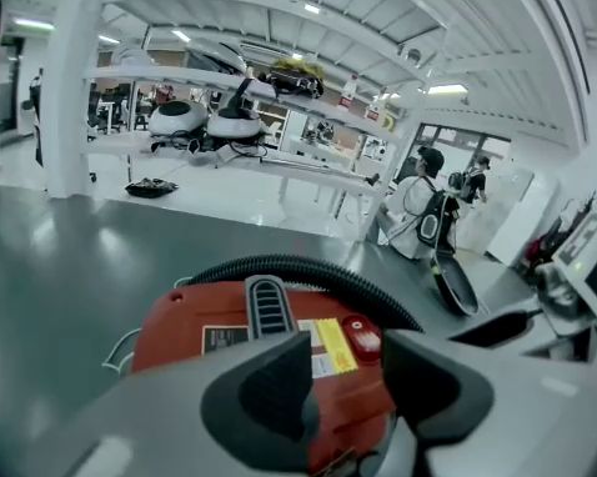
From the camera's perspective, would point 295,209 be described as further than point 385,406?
Yes

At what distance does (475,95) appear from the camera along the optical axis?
6.785 feet

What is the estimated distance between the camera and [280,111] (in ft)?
16.619

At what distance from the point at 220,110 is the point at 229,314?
3.754 ft

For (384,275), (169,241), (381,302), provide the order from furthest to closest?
(384,275) > (169,241) > (381,302)

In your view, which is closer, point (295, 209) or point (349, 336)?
point (349, 336)

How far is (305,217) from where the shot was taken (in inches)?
64.08

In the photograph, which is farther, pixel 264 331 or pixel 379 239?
pixel 379 239

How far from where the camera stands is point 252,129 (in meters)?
0.962

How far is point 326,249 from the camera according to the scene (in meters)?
1.097

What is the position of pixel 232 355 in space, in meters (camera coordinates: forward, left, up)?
(0.080, 0.032, -0.053)

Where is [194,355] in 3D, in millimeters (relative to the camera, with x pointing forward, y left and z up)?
(135, 87, -91)

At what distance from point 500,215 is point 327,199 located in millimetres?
2970

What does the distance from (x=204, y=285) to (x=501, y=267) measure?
3473 millimetres

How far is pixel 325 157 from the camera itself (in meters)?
1.612

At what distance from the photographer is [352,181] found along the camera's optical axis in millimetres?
1156

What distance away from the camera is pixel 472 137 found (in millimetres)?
3029

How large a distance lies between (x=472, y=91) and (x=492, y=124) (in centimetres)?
105.7

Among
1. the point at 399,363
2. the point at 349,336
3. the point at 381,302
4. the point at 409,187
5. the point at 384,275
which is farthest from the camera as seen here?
the point at 409,187

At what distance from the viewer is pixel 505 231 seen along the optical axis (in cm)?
191.2

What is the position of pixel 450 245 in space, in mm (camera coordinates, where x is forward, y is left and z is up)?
(1089, -1094, -53)

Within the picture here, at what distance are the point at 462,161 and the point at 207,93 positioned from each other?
16.985 ft

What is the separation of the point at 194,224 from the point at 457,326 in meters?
1.522
